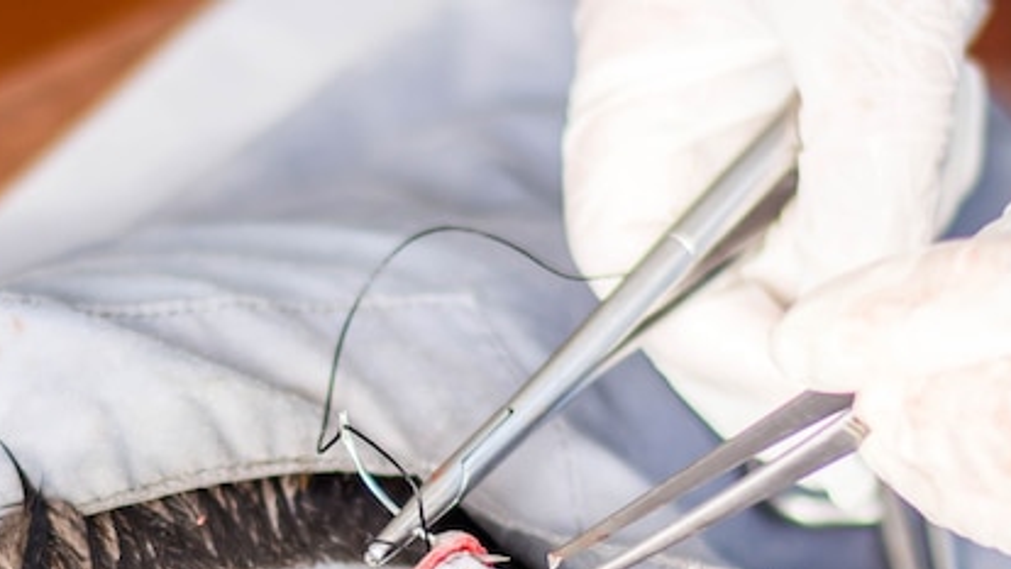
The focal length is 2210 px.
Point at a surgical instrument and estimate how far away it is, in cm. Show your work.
Location: (609, 323)
Edge pixels: (369, 562), (794, 103)
Span in pixels = sqrt((794 - 369)^2 + (562 - 103)^2) = 626 px
Real span ≈ 8.7 cm
Distance = focal length * real span / span in pixels = 2210 * 8.7 / 626 = 30.7 cm
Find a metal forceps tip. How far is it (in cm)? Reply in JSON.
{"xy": [797, 462], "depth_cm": 28.7}
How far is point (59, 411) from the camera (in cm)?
30.9
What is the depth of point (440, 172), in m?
0.402
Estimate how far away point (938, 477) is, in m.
0.289
